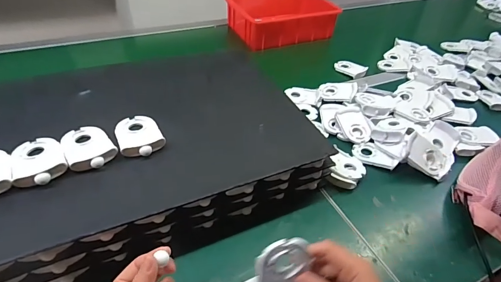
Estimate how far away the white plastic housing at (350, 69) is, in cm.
85.3
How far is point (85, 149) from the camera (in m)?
0.43
